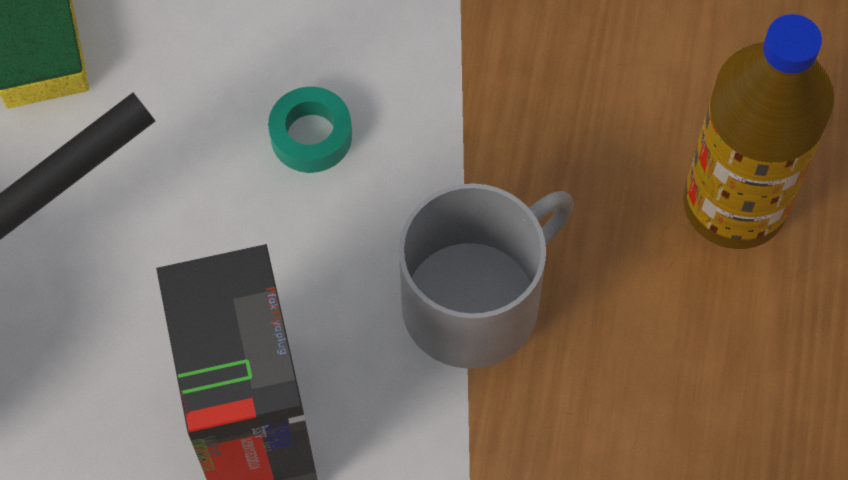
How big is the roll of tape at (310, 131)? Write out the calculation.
True span: about 5.7 cm
Endpoints: (304, 87), (316, 171)
Apparent span = sqrt((316 - 304)^2 + (171 - 87)^2) = 85 px
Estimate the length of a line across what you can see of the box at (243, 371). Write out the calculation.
True span: about 6.2 cm
Endpoints: (178, 385), (292, 361)
Apparent span = sqrt((292 - 178)^2 + (385 - 361)^2) = 116 px
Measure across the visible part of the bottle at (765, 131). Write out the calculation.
True span: about 6.6 cm
Endpoints: (707, 112), (815, 149)
Apparent span = sqrt((815 - 707)^2 + (149 - 112)^2) = 114 px
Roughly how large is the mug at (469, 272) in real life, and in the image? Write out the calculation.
True span: about 11.8 cm
Endpoints: (441, 362), (497, 188)
Apparent span = sqrt((497 - 441)^2 + (362 - 188)^2) = 183 px
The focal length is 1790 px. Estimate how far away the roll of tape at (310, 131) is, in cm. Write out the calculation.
Depth = focal length * true span / apparent span = 1790 * 5.7 / 85 = 120.0 cm
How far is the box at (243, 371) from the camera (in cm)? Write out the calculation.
Depth = focal length * true span / apparent span = 1790 * 6.2 / 116 = 95.7 cm
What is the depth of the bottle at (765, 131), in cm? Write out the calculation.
Depth = focal length * true span / apparent span = 1790 * 6.6 / 114 = 103.6 cm
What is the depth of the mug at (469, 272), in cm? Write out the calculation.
Depth = focal length * true span / apparent span = 1790 * 11.8 / 183 = 115.4 cm
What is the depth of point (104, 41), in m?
1.219
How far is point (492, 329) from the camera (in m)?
1.064
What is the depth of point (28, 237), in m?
1.159
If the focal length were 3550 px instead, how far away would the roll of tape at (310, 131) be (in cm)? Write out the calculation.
Depth = focal length * true span / apparent span = 3550 * 5.7 / 85 = 238.1 cm
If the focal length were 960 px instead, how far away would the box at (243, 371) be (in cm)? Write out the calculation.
Depth = focal length * true span / apparent span = 960 * 6.2 / 116 = 51.3 cm
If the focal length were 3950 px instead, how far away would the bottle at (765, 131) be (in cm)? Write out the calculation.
Depth = focal length * true span / apparent span = 3950 * 6.6 / 114 = 228.7 cm
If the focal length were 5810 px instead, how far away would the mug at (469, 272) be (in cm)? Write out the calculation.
Depth = focal length * true span / apparent span = 5810 * 11.8 / 183 = 374.6 cm
